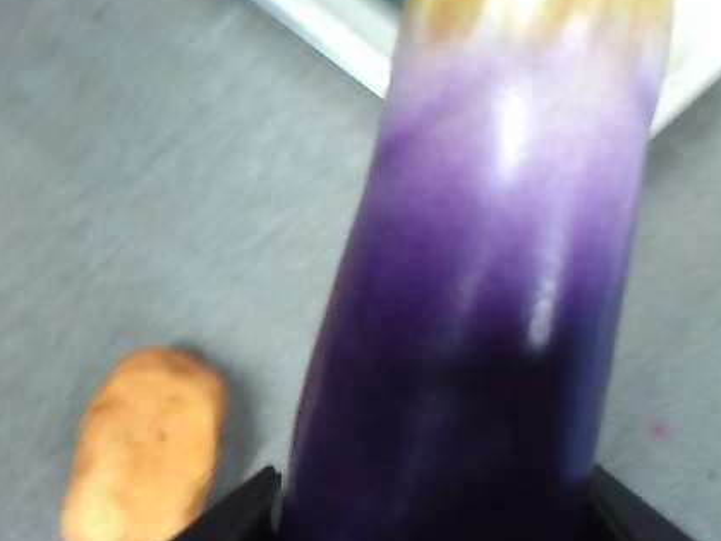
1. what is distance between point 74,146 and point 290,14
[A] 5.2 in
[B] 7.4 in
[A] 5.2 in
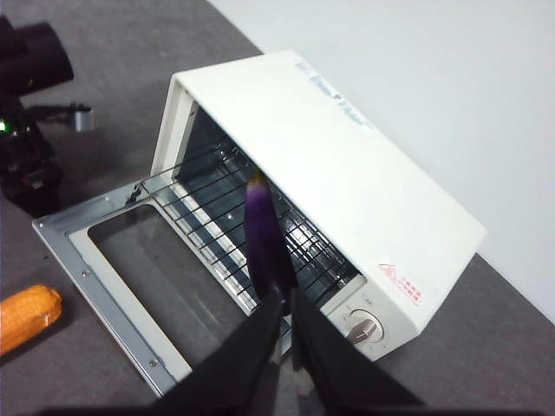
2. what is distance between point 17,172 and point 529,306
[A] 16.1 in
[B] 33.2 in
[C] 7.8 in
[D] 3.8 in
[B] 33.2 in
